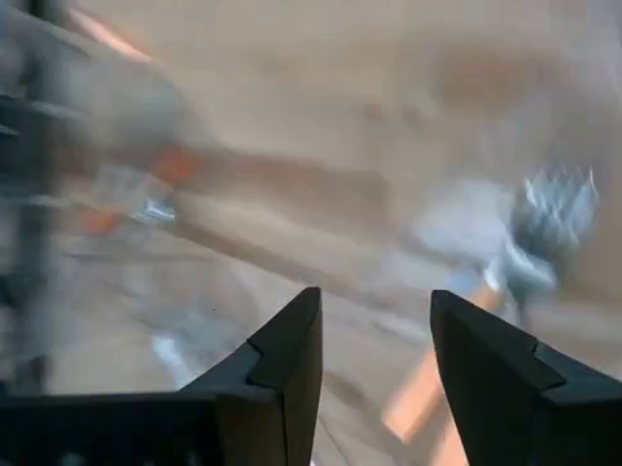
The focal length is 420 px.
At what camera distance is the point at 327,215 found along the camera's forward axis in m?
0.290

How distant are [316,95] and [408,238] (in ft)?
0.389

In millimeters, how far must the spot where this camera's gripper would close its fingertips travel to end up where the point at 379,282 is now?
163

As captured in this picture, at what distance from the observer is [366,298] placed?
0.276 metres

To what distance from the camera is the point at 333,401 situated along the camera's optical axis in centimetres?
29.8

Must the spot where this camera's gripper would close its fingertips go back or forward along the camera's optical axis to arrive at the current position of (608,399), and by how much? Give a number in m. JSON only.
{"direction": "back", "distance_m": 0.061}

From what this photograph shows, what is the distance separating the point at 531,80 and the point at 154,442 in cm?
23.2

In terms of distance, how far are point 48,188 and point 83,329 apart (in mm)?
175

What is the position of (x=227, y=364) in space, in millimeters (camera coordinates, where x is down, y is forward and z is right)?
(21, 67, -13)

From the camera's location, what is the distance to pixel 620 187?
0.185 m

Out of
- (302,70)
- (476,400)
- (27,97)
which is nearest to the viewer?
(476,400)

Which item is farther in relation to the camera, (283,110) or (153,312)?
(153,312)

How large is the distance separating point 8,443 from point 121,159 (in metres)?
0.440

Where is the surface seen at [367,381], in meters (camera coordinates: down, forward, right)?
(0.100, 0.279, 0.038)

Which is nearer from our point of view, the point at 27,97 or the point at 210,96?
the point at 210,96

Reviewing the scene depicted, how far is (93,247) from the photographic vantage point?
0.485 m

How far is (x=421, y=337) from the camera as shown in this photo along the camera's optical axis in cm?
25.3

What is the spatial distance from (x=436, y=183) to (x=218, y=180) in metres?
0.188

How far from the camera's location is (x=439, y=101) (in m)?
0.236

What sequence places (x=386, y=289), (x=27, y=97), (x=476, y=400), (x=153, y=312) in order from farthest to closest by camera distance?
(x=27, y=97) → (x=153, y=312) → (x=386, y=289) → (x=476, y=400)

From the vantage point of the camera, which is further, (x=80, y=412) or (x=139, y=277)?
(x=139, y=277)

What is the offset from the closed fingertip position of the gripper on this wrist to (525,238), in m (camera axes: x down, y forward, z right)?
(-0.015, 0.105, 0.094)

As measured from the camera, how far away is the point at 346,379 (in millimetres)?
290

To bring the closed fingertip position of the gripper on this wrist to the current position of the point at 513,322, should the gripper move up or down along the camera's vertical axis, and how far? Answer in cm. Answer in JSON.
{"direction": "down", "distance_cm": 3.1}

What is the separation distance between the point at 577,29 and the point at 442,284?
149mm

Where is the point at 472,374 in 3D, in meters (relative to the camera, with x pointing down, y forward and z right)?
(0.027, 0.079, 0.031)

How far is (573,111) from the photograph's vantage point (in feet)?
0.640
